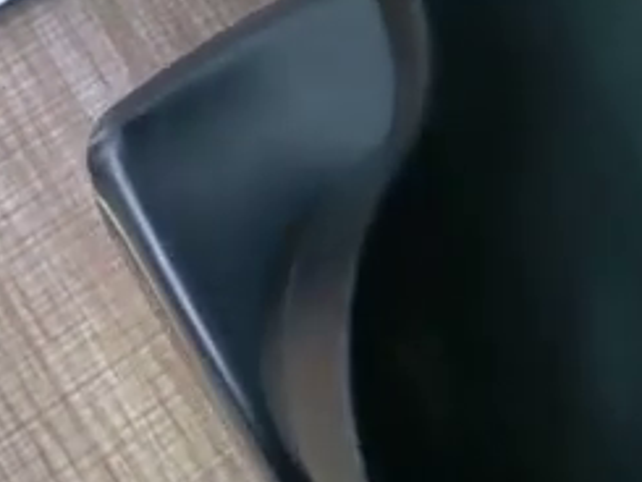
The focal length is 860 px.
Prompt: Estimate the camera's range to the point at (155, 17). Report lengths in inches. Leave out the unit.
Response: 6.9

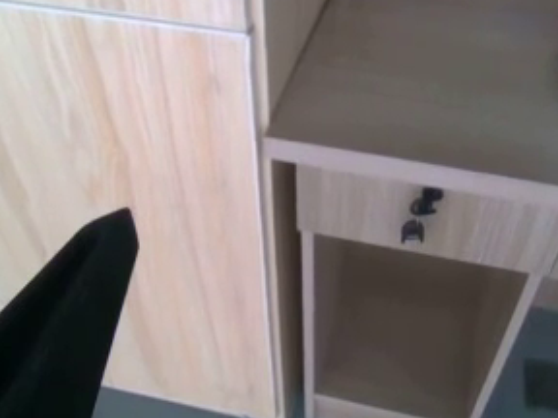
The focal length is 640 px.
Prompt: Estimate the camera's range to the point at (142, 41). Report lengths in inches. Leave out the unit.
Response: 22.8

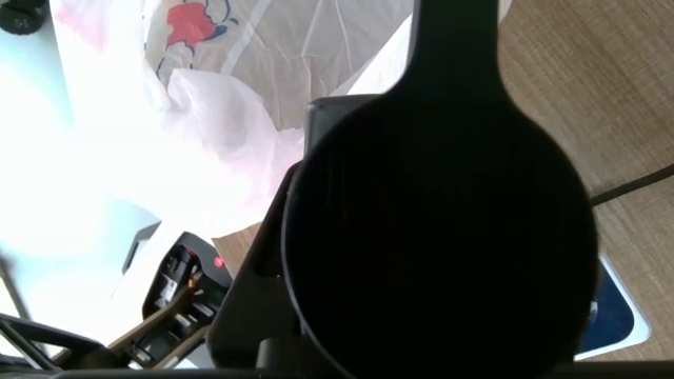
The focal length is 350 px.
Prompt: Estimate the camera's range to the point at (66, 360). Report lengths in inches. Leave out the unit.
Response: 21.5

